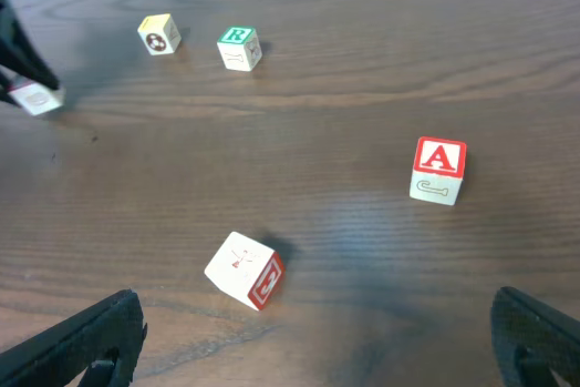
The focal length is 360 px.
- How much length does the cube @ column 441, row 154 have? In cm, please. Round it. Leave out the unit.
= 4
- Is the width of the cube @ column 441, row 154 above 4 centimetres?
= No.
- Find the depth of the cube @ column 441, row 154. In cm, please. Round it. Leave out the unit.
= 22
